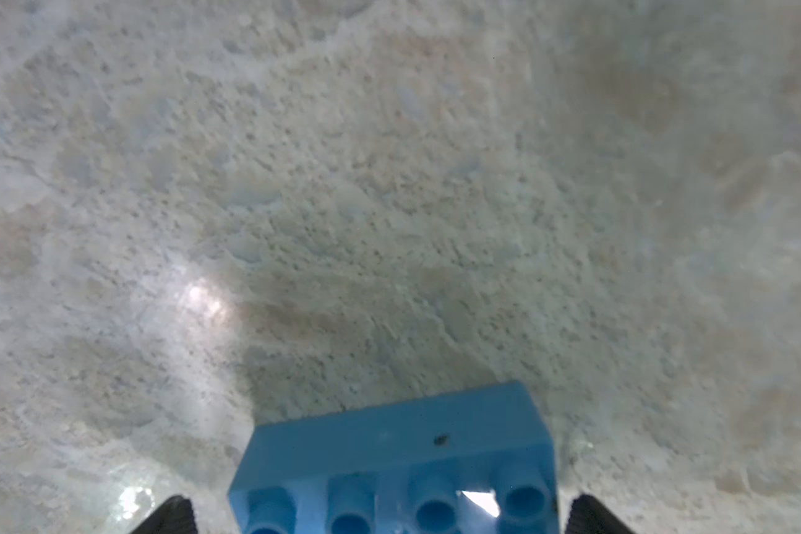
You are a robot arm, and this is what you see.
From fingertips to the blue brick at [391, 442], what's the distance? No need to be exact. Roughly 2 cm
